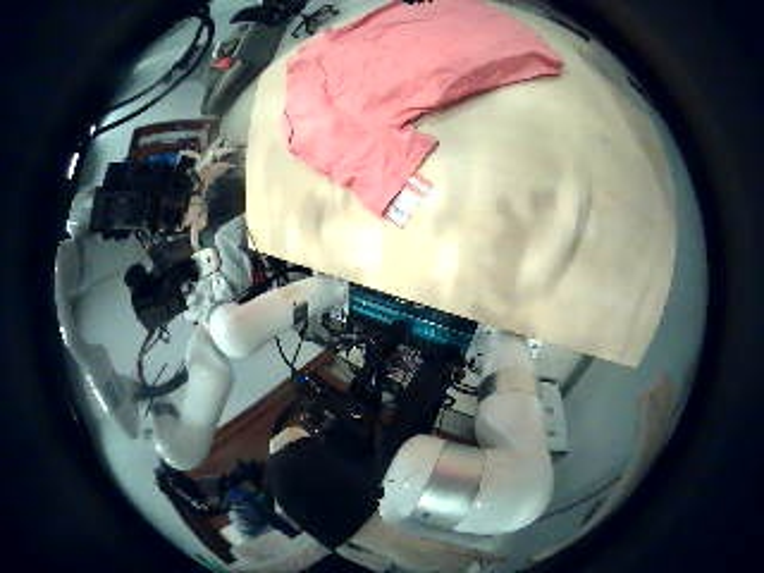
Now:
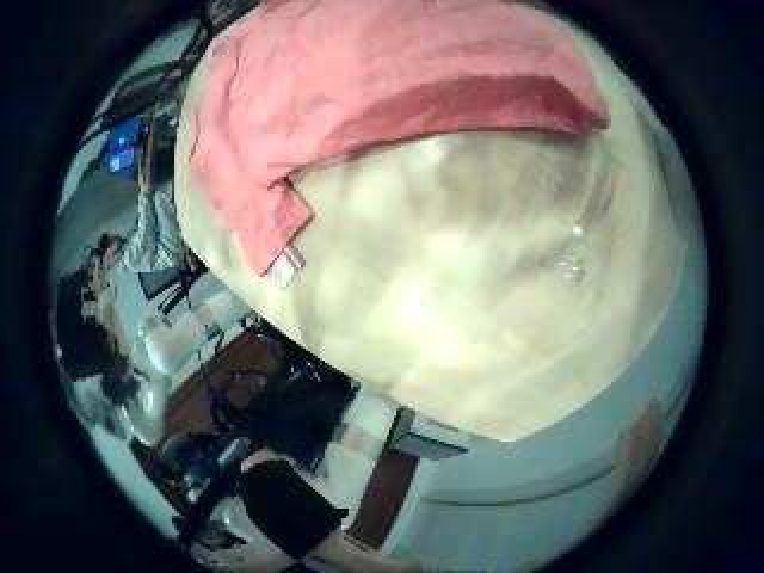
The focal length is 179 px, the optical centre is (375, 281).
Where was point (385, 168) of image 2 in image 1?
[481, 106]
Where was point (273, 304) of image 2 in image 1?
[384, 257]
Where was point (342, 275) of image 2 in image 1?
[470, 182]
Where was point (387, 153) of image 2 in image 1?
[479, 99]
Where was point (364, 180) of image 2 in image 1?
[470, 114]
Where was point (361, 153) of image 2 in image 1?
[464, 102]
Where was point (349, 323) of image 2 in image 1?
[481, 232]
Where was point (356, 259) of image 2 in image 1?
[480, 163]
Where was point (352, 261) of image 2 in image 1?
[476, 167]
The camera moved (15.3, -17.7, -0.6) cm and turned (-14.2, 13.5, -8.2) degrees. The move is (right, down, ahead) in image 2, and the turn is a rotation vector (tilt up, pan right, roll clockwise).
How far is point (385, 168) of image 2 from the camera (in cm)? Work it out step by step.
Match in image 1: (481, 106)
Lens distortion: too large to triangulate
Depth ≈ 14.6 cm
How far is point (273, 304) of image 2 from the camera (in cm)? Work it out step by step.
Match in image 1: (384, 257)
Lens distortion: too large to triangulate
Depth ≈ 32.3 cm
